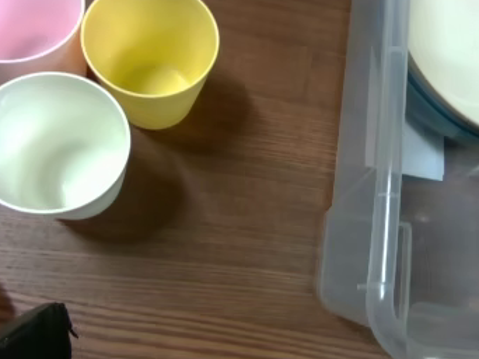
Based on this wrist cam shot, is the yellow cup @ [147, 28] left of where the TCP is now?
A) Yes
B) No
A
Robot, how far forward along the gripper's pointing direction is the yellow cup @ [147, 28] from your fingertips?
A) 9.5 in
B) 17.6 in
A
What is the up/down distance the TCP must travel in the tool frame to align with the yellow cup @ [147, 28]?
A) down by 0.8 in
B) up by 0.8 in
B
